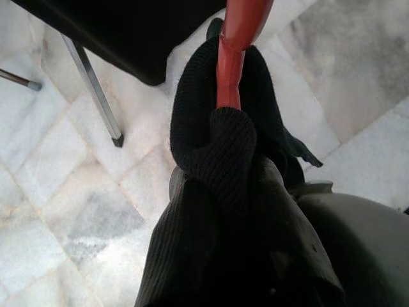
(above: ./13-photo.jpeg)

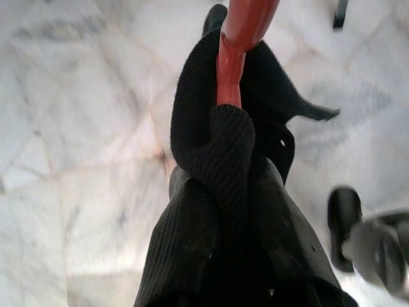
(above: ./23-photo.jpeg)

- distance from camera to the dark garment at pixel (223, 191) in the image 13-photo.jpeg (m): 0.062
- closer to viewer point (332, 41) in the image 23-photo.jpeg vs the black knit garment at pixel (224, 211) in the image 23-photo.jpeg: black knit garment at pixel (224, 211) in the image 23-photo.jpeg
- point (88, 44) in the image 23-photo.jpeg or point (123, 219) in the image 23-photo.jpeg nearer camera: point (123, 219) in the image 23-photo.jpeg
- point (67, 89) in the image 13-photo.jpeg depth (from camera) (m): 0.773
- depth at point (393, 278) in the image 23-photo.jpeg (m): 0.282
